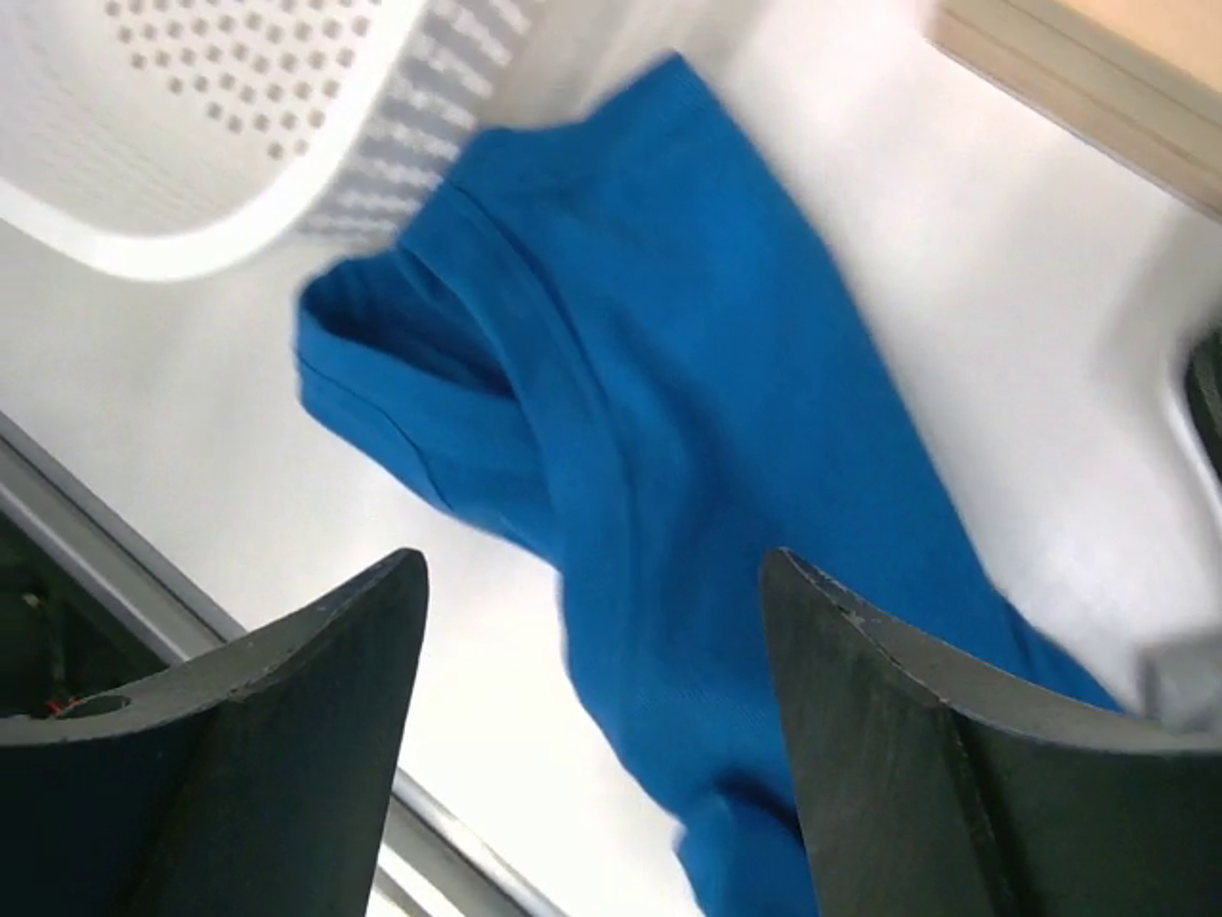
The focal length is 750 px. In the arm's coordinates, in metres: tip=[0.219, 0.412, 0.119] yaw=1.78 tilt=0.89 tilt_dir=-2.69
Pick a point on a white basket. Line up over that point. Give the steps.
White basket: at (180, 132)
Where the gripper would land: (669, 527)
Error right in the picture: about -0.196 m
Error up in the picture: about 0.145 m
Picture right, in the arm's axes = (cos(yaw), sin(yaw)) = (cos(1.78), sin(1.78)) = (-0.208, 0.978)
Picture up, in the arm's axes = (-sin(yaw), cos(yaw)) = (-0.978, -0.208)
Move = error right * picture right + error up * picture up = -0.196 * (-0.208, 0.978) + 0.145 * (-0.978, -0.208) = (-0.101, -0.222) m
New position = tip + move = (0.219, 0.412) + (-0.101, -0.222) = (0.118, 0.190) m
Distance to move = sqrt((-0.101)^2 + (-0.222)^2) = 0.244 m
Lined up before moving (within 0.02 m)? 0.244 >= 0.02, so no
